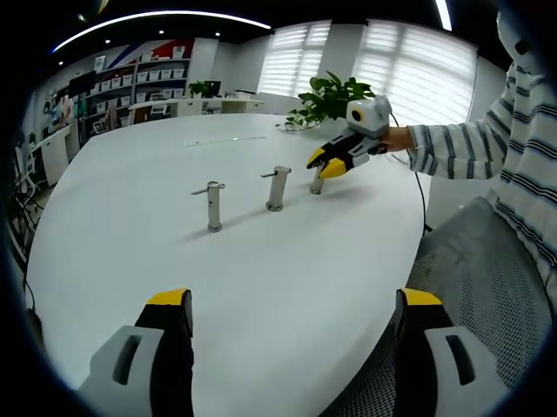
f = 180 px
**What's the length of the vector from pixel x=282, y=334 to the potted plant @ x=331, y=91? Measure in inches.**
37.6 inches.

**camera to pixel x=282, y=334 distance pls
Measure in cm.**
13.3 centimetres.

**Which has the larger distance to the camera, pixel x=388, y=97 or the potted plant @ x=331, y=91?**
Pixel x=388, y=97.

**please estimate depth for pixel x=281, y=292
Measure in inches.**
6.7 inches.

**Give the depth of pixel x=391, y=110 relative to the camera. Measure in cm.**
25.5 centimetres.

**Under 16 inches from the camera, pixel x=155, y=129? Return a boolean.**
False

